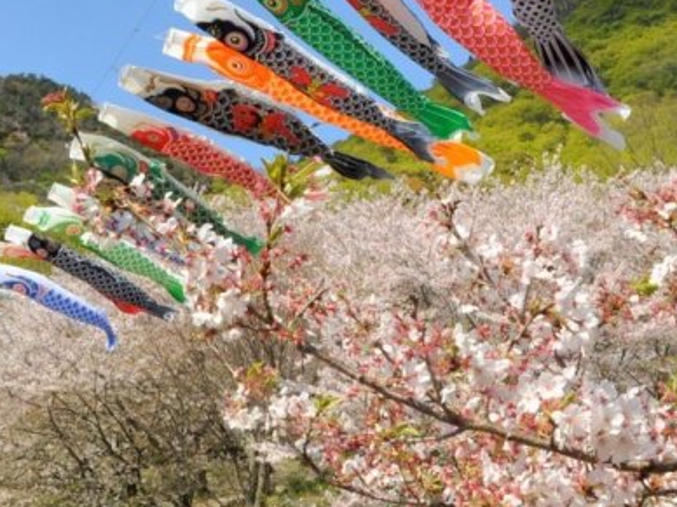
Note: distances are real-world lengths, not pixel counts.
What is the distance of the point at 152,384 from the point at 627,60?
3343 cm

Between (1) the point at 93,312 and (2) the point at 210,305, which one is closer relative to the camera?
(2) the point at 210,305

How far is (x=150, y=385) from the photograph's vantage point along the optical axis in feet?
59.7

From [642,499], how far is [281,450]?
9.67 meters

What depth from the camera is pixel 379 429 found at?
13.6 feet

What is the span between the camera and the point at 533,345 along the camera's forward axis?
11.6ft

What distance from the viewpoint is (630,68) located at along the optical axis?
44.1 meters

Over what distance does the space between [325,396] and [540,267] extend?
3.10 feet

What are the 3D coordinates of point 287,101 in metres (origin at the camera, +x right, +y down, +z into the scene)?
(-0.60, -1.80, 12.45)

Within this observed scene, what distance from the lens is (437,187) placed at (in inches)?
150

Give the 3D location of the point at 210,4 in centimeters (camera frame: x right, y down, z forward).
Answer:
(-136, -267, 1129)

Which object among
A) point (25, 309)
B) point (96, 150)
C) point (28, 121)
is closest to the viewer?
point (96, 150)

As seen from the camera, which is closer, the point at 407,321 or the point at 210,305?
the point at 210,305

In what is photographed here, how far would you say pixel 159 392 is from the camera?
18.2m

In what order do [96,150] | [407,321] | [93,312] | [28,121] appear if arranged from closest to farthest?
1. [407,321]
2. [96,150]
3. [93,312]
4. [28,121]

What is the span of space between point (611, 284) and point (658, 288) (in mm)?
574

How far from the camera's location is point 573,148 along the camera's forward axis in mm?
34576

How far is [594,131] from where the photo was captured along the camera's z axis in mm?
11057

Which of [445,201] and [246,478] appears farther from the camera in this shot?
[246,478]

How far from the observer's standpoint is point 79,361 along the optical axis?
1778 cm

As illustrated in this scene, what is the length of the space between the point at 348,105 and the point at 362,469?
7.53 meters

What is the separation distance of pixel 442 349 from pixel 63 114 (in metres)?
1.62

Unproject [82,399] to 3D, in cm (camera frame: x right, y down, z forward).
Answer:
(-416, 238, 1818)
